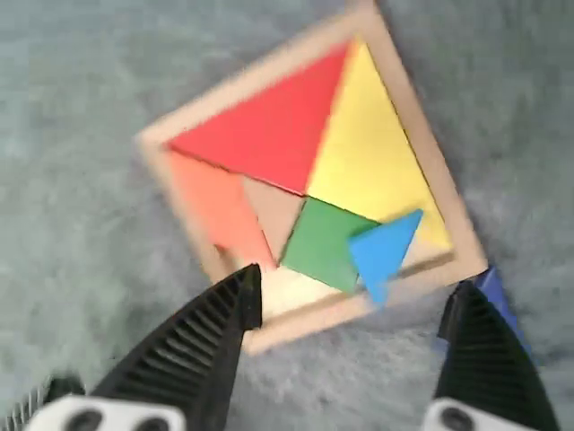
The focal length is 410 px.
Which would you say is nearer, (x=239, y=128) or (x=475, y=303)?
(x=475, y=303)

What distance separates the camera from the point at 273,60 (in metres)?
0.178

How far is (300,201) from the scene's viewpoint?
0.187 m

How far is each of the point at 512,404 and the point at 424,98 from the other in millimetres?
130

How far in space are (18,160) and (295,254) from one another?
0.167m

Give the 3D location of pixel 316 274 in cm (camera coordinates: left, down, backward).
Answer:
(-1.6, 3.0, -19.2)

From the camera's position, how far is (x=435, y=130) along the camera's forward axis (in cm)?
17.6

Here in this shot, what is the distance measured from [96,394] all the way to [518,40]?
186 millimetres

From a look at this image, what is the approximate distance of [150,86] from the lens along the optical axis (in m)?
0.202

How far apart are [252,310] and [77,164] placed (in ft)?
0.507

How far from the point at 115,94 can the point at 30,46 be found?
0.056m

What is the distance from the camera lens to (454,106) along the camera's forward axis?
172 millimetres

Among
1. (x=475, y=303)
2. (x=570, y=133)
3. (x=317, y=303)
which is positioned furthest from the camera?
(x=317, y=303)

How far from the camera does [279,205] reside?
19.1 cm

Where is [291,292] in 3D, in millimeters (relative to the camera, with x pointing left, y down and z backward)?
(-5, 41, -205)

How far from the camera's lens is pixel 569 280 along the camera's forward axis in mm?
177

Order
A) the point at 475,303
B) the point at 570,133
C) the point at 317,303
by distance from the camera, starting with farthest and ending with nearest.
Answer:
the point at 317,303 → the point at 570,133 → the point at 475,303

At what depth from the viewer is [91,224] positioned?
0.226 meters

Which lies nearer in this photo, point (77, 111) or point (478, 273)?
point (478, 273)

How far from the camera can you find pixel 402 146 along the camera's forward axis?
17.2 centimetres

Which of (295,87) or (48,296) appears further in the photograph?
(48,296)

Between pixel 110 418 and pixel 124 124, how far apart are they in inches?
6.54

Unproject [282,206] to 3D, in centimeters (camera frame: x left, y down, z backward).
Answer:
(0.0, -0.2, -19.1)
